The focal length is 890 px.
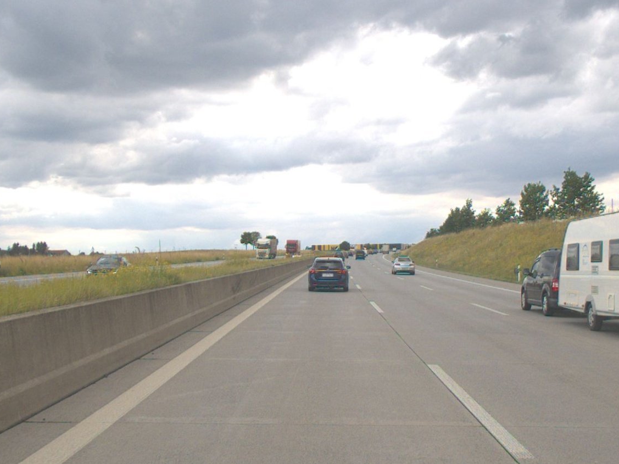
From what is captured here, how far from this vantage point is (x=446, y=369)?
12232mm

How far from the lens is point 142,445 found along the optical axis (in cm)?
718

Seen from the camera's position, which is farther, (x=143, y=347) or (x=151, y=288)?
(x=151, y=288)

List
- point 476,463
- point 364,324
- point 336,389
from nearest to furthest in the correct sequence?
1. point 476,463
2. point 336,389
3. point 364,324

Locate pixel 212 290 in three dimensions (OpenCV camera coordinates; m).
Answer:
(-2.47, 1.44, 22.86)

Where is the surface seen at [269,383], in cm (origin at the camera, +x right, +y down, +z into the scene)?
(-49, 176, 1084)

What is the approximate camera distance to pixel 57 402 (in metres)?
9.22

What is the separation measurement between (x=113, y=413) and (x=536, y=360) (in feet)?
23.7

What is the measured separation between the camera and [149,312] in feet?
48.0

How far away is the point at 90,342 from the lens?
10961 mm

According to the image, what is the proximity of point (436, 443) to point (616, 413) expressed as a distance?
2537mm

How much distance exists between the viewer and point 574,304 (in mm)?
20990

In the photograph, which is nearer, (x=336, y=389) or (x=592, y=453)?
(x=592, y=453)

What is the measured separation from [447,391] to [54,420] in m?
4.45

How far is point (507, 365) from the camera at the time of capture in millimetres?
12604

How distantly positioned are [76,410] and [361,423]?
287cm

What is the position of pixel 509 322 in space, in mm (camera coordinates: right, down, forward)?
(4826, 2082, 21147)

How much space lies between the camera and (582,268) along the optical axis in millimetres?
20502

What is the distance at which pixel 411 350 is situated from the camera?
14680 mm

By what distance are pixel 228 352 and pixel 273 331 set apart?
12.8ft

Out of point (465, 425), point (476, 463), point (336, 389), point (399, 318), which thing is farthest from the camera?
point (399, 318)

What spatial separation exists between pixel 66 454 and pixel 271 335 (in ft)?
34.4

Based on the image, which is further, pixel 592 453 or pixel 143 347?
pixel 143 347
